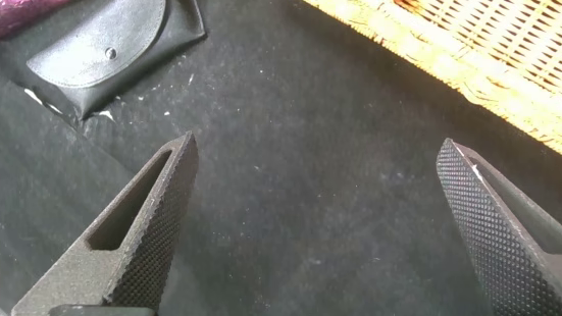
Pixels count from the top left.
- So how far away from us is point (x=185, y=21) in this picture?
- about 30.9 centimetres
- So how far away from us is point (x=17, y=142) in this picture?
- about 37.8 centimetres
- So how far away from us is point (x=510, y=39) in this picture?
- about 23.6 centimetres
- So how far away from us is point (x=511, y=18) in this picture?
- about 23.6 centimetres
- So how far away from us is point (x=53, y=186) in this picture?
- about 36.1 centimetres
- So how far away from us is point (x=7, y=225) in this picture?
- about 37.9 centimetres
